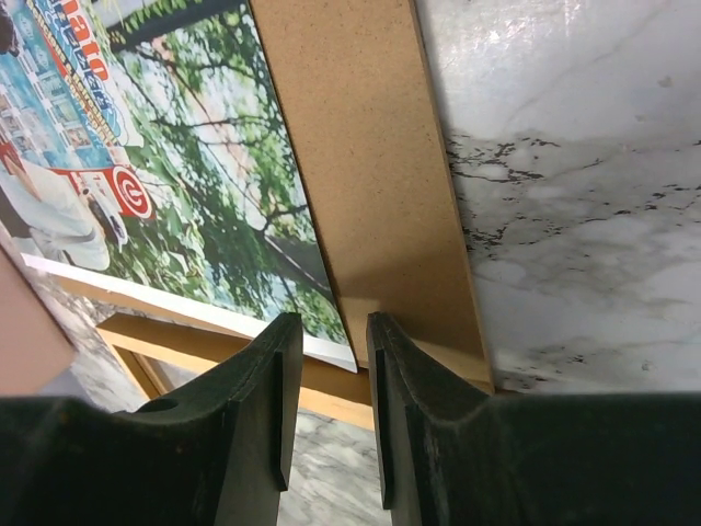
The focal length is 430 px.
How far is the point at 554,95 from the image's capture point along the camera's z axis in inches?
3.49

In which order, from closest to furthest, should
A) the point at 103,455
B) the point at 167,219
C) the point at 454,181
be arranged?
the point at 103,455 → the point at 454,181 → the point at 167,219

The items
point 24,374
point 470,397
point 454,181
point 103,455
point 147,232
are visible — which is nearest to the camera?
point 103,455

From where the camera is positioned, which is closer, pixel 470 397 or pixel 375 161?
pixel 470 397

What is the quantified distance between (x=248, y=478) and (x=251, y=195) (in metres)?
0.11

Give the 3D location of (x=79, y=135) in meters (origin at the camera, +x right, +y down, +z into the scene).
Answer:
(-0.138, -0.065, 0.214)

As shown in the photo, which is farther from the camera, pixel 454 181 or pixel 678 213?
pixel 454 181

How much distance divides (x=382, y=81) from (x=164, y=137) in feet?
0.35

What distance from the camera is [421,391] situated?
0.08 metres

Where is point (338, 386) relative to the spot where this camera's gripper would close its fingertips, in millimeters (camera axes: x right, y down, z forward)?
(0, 29, 23)

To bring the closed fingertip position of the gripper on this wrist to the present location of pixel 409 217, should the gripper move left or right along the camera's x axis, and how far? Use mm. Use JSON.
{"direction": "right", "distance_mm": 22}

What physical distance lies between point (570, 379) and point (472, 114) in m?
0.08

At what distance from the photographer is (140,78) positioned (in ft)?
0.53

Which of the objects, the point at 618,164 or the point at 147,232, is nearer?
the point at 618,164

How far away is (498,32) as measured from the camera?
88mm

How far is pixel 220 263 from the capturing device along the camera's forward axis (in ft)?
0.65

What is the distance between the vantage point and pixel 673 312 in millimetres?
98

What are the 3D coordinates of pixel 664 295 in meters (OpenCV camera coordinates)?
(0.071, 0.007, 0.097)

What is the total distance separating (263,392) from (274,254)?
88 millimetres

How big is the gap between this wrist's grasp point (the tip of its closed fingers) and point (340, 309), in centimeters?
1.5

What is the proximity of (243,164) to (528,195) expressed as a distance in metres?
0.10

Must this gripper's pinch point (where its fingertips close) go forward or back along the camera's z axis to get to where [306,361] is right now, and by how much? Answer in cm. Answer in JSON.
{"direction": "forward", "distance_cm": 4.3}

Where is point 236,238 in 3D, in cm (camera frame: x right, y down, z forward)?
(-4.9, -1.1, 17.9)

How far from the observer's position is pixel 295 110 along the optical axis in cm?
12.7

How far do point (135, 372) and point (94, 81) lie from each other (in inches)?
9.68

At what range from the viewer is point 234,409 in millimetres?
70

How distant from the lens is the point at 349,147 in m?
0.12
